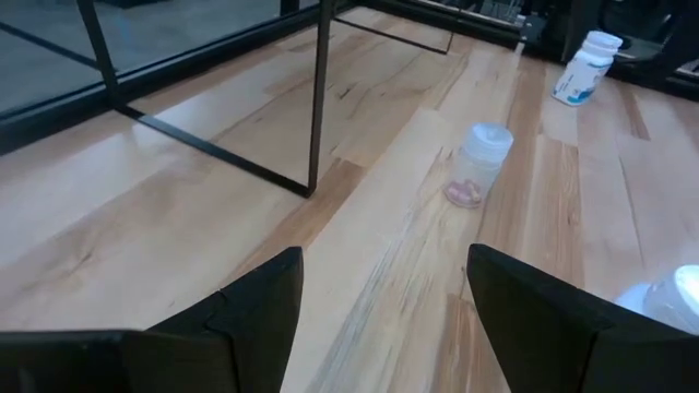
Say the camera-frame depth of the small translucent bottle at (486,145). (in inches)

9.9 inches

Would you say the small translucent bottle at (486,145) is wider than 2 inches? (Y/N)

N

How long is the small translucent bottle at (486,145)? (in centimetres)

6.8 centimetres

